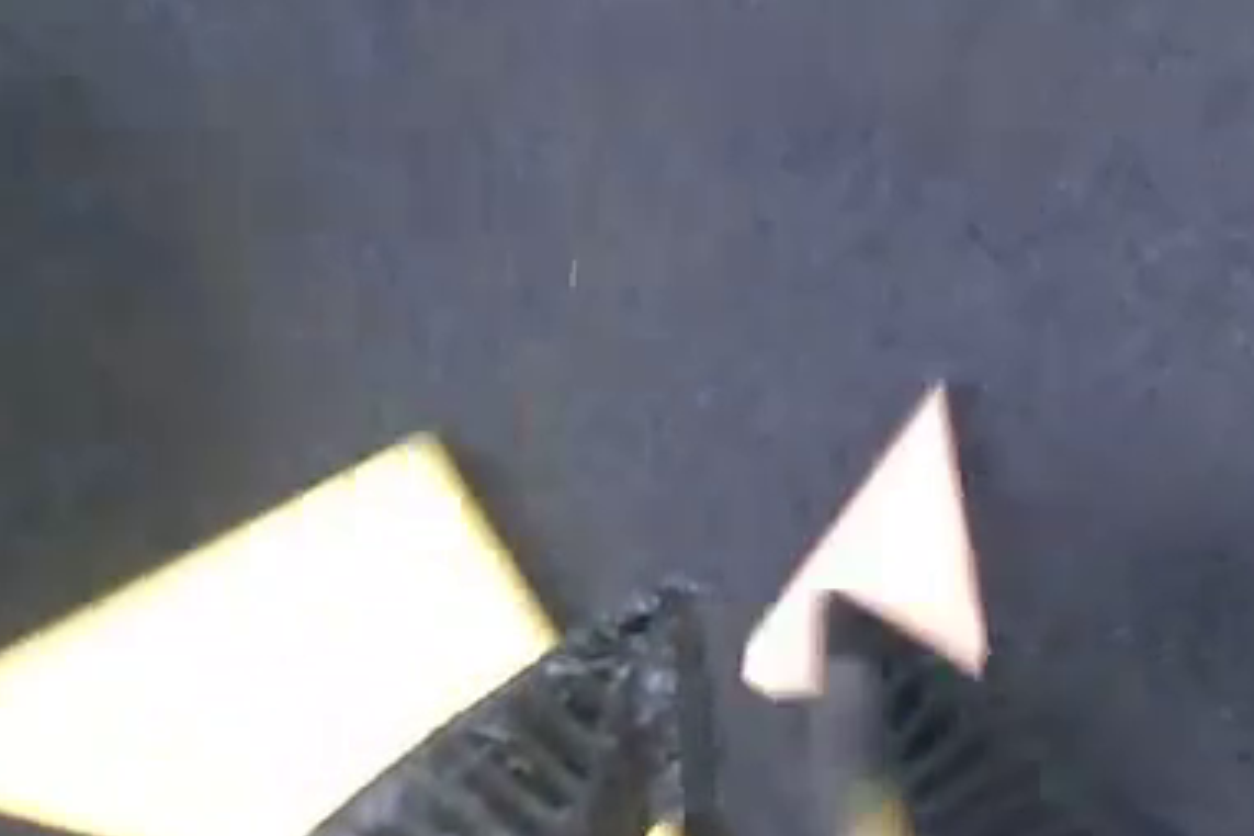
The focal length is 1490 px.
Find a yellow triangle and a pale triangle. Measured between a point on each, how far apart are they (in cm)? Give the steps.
Yellow triangle: at (238, 676), depth ~ 16.9 cm
Pale triangle: at (896, 528), depth ~ 16.6 cm
Difference across the image ~ 7.6 cm
Depth difference = 16.9 - 16.6 = 0.3 cm
Distance = sqrt(difference across the image**2 + depth difference**2) = sqrt(7.6**2 + 0.3**2) = 7.6 cm
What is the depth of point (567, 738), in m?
0.11
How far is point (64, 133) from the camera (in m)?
0.16
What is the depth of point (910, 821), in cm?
10.1
